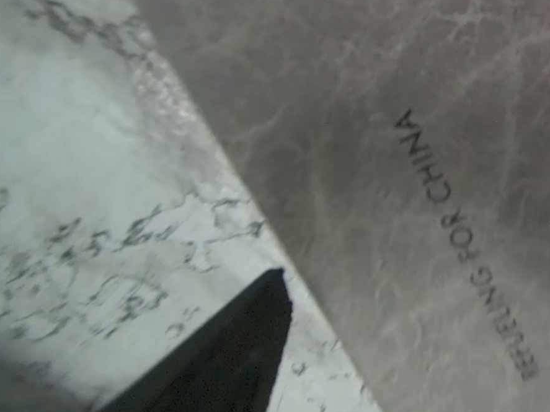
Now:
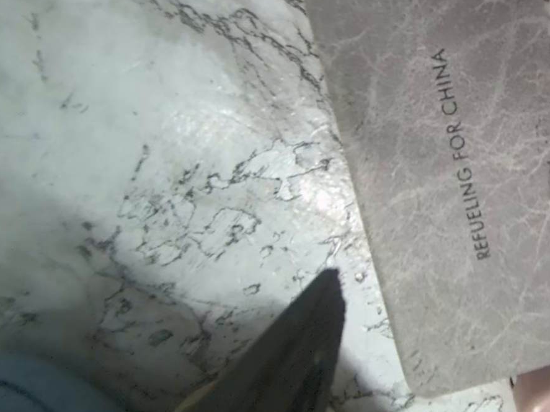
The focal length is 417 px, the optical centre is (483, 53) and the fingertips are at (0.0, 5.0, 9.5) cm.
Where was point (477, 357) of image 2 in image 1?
out of view
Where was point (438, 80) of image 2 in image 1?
[413, 156]
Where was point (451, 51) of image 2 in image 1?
[423, 111]
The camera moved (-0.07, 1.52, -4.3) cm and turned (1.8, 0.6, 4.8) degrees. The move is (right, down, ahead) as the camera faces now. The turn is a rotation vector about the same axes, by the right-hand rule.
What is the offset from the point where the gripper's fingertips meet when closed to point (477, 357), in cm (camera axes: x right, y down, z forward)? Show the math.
Same point in image 1: out of view, so can't triangulate
Depth ≈ 14.1 cm
Right of the camera ≈ -0.2 cm
Down from the camera ≈ 9.6 cm
From the fingertips = (right, down, depth) - fingertips = (-0.2, 9.6, 14.1) - (0.0, 5.0, 9.5) = (-0.2, 4.6, 4.6) cm
Between the fingers? no
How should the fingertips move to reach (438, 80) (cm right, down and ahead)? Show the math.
Same point in image 1: (413, 156)
Lens distortion: small
Without the rotation = (413, 156) rotated by (-1.8, -0.6, -4.8) degrees = (417, 176)
Disparity in y = 176 - 80 = 96 px
Pixels from centre = 176 - 53 = 123 px
Depth = (focal length × move down - pixels from centre × move ahead) / disparity = (417 × 1.52 - 123 × (-4.3)) / 96 = (633.84 - (-528.9)) / 96 = 1162.74 / 96 = 12.1 cm
Right of the camera = (x - centre x) × depth / focal length = (438 - 483) × 12.1 / 417 = -1.3 cm
Down from the camera = (y - centre y) × depth / focal length = (80 - 53) × 12.1 / 417 = 0.8 cm
From the fingertips = (right, down, depth) - fingertips = (-1.3, 0.8, 12.1) - (0.0, 5.0, 9.5) = (-1.3, -4.2, 2.6) cm
Between the fingers? no
